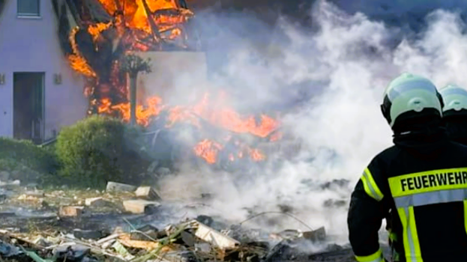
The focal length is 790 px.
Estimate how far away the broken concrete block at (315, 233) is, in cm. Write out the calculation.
Edges: (302, 237), (325, 231)
Physical size ≈ 29.5 cm
Apparent size = √((325 - 302)² + (237 - 231)²) = 24 px
Distance from the camera = focal length × physical size / apparent size = 790 × 29.5 / 24 = 971.0 cm
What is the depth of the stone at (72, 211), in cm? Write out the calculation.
Edges: (58, 211), (83, 211)
Physical size ≈ 39.2 cm
Apparent size = 83 - 58 = 25 px
Distance from the camera = focal length × physical size / apparent size = 790 × 39.2 / 25 = 1238.7 cm
